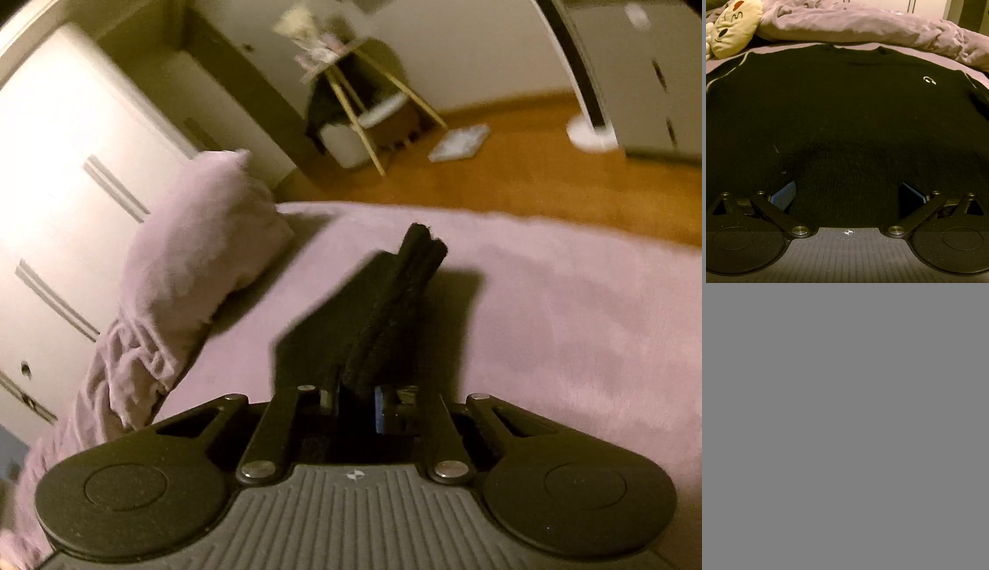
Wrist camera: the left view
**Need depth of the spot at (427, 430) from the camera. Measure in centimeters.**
Its depth is about 7.1 cm.

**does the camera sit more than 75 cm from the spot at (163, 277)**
No

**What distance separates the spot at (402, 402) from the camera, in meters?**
Somewhere near 0.096 m.

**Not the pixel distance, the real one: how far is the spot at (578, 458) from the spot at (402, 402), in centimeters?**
Close to 5.6 cm.

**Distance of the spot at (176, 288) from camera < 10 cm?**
No

